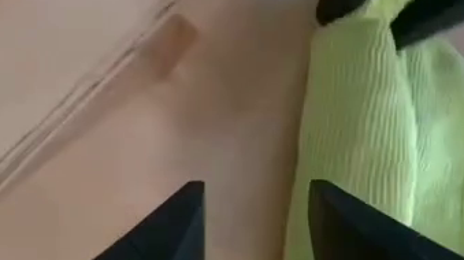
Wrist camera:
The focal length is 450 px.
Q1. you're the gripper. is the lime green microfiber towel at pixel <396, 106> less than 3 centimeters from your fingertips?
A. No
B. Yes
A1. A. No

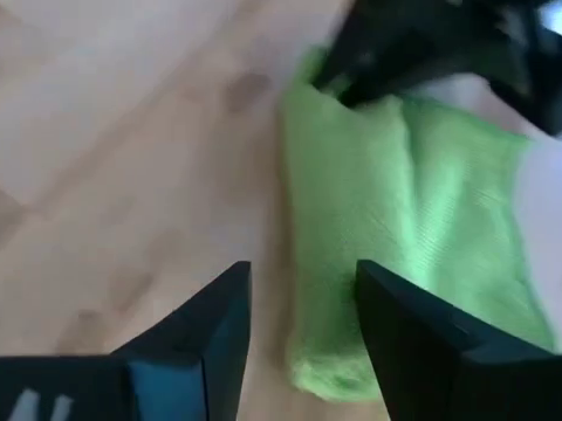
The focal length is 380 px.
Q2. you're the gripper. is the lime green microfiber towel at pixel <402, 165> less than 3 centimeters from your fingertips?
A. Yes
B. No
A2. B. No

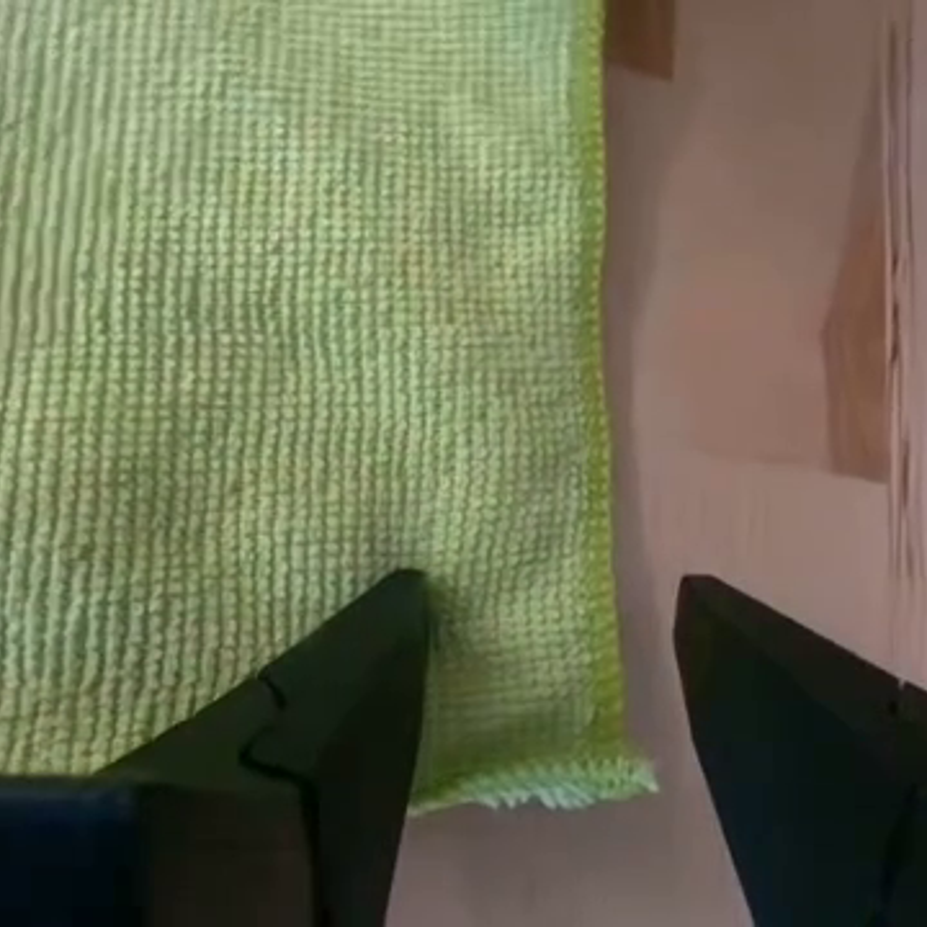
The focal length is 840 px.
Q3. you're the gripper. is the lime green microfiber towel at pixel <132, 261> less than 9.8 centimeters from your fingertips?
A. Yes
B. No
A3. A. Yes

